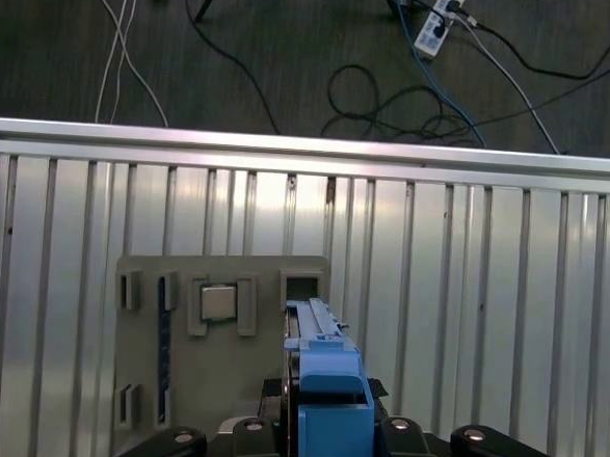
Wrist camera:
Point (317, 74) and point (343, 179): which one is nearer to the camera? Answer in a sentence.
In this photo, of point (317, 74) and point (343, 179), the one closer to the camera is point (343, 179).
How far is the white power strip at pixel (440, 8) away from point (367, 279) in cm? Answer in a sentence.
The estimated distance from point (367, 279) to the white power strip at pixel (440, 8) is 116.3 cm.
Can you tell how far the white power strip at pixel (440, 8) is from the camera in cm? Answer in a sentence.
Seen from the camera, the white power strip at pixel (440, 8) lies at a depth of 126.6 cm.
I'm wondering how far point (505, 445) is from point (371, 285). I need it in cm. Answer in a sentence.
The real-world distance between point (371, 285) and point (505, 445) is approximately 31.0 cm.
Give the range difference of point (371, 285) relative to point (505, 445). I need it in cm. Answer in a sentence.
Depth-wise, point (371, 285) exceeds point (505, 445) by 31.0 cm.
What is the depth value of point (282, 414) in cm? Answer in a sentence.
The range from the camera to point (282, 414) is 12.5 cm.
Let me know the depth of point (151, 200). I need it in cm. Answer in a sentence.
The z-distance from the camera to point (151, 200) is 40.9 cm.
